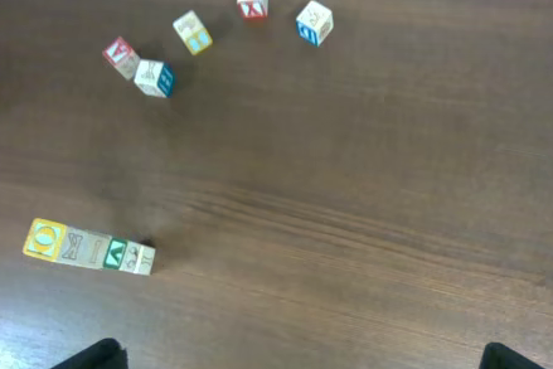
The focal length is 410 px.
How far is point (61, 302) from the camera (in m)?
0.463
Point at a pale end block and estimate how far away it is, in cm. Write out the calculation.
Pixel: (316, 19)
Edges: (300, 13), (329, 32)
Apparent size = sqrt((329 - 300)**2 + (32 - 13)**2) = 35 px
Actual size ~ 4.1 cm
Distance from the camera = focal length * actual size / apparent size = 410 * 4.1 / 35 = 48.0 cm
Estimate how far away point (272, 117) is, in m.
0.480
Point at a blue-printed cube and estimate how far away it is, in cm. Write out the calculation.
Pixel: (154, 79)
Edges: (151, 94), (157, 62)
Apparent size = sqrt((157 - 151)**2 + (94 - 62)**2) = 33 px
Actual size ~ 3.8 cm
Distance from the camera = focal length * actual size / apparent size = 410 * 3.8 / 33 = 47.2 cm
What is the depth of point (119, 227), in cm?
47.5
